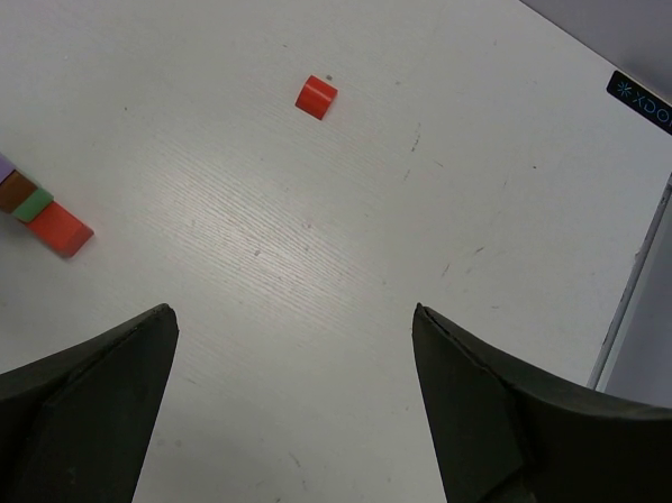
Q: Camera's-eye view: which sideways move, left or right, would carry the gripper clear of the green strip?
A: right
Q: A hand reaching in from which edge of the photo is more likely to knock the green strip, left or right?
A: left
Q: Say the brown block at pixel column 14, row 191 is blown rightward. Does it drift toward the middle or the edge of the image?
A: the middle
